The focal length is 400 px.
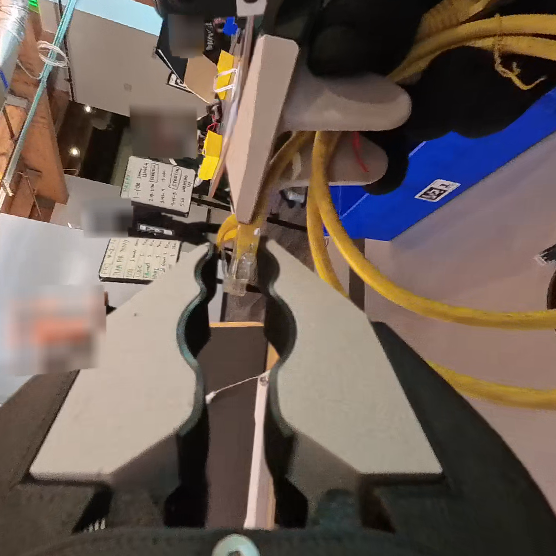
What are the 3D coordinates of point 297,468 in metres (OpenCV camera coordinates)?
(0.003, 0.034, 0.070)

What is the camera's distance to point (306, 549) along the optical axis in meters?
0.050

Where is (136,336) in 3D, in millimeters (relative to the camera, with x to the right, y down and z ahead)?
(-33, 14, 87)

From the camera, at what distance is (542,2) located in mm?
169

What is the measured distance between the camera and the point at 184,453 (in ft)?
0.222

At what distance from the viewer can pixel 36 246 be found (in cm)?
447.5

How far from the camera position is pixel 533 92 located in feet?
0.575

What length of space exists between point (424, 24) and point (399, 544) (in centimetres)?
17.7

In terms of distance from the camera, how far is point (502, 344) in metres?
0.391

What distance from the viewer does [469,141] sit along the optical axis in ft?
1.288

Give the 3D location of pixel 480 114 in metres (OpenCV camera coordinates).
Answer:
(0.084, -0.068, 0.181)

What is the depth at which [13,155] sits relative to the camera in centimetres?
447.0

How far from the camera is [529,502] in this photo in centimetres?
6.3
